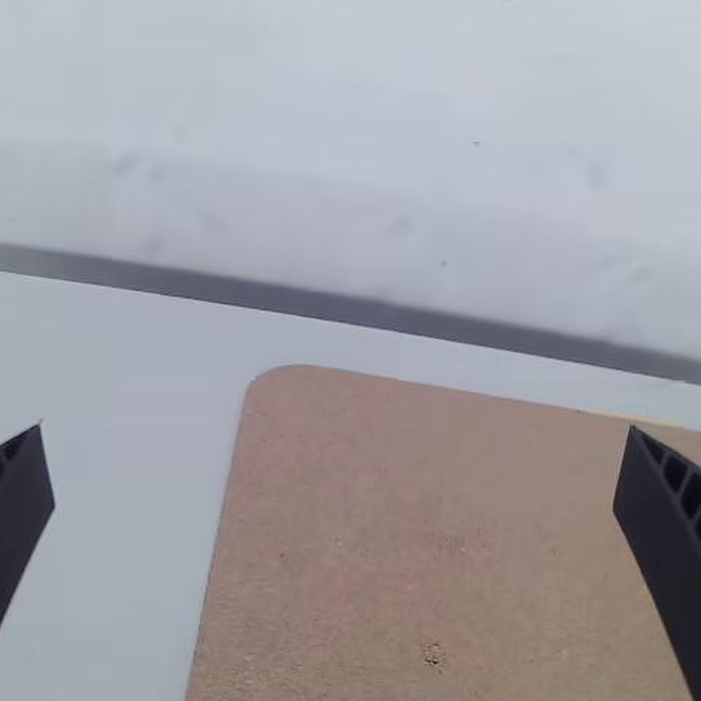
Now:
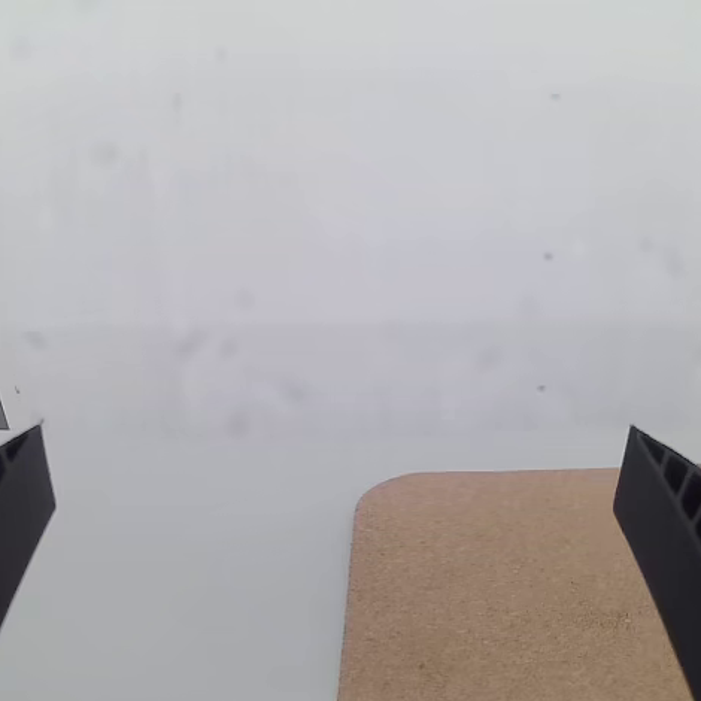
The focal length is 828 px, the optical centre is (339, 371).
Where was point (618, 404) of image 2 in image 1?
[510, 296]
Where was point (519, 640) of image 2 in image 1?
[367, 546]
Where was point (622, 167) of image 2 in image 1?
[563, 94]
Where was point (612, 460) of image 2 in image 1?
[482, 385]
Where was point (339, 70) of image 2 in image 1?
out of view
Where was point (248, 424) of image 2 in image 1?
[161, 248]
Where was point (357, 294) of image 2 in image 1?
[284, 152]
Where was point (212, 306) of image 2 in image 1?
[147, 140]
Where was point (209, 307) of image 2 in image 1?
[144, 141]
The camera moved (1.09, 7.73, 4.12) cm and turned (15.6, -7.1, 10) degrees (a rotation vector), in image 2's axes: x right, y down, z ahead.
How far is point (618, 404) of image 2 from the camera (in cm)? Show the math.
In image 1: (510, 296)
Lens distortion: too large to triangulate
Depth: about 79.5 cm
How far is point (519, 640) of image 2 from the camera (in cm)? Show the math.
In image 1: (367, 546)
Lens distortion: too large to triangulate
Depth: about 35.5 cm
